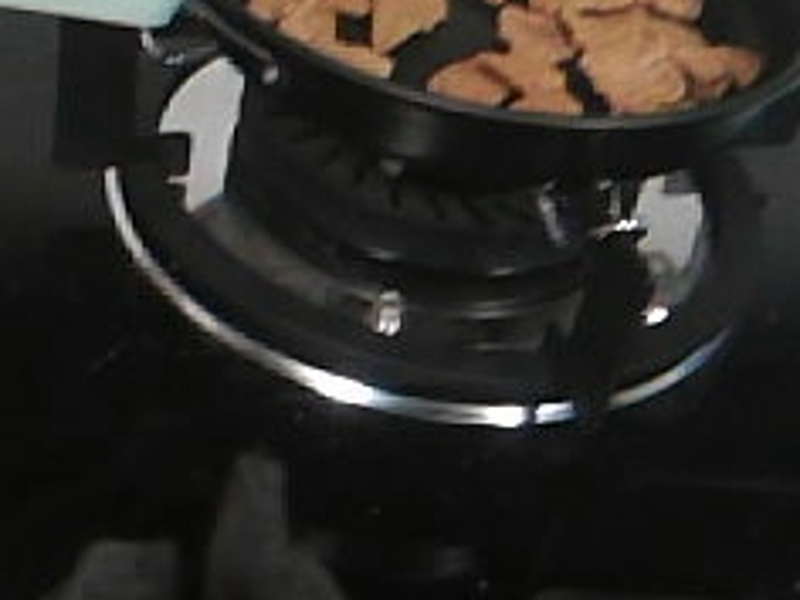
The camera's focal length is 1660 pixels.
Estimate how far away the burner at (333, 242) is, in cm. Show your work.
Real size ≈ 16.4 cm
Opposite edges: (108, 199), (731, 320)
Apparent size = √((731 - 108)² + (320 - 199)²) = 635 px
Distance = focal length × real size / apparent size = 1660 × 16.4 / 635 = 42.9 cm
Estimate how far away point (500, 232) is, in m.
0.403
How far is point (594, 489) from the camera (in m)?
0.388
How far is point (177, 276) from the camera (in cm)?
41.5
